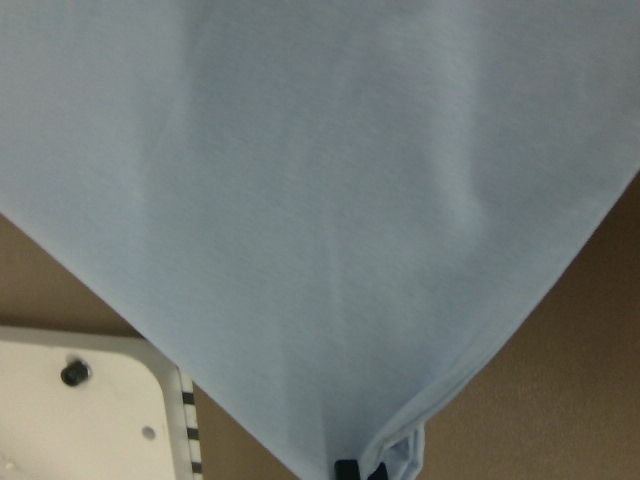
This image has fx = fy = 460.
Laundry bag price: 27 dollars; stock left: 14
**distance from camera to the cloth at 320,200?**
17.4 centimeters

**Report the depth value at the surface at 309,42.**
16.5 centimeters

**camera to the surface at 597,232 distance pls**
15.8 centimeters

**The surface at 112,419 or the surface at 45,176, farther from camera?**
The surface at 112,419

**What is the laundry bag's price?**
27 dollars

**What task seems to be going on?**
The gripper seems to be handling a piece of fabric, perhaps to lift or fold it.

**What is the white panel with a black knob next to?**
A light blue cloth

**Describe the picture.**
A light blue cloth fills most of the view above a brown surface, with dark gripper tips at its bottom corner and a white panel with a black knob at the lower left.

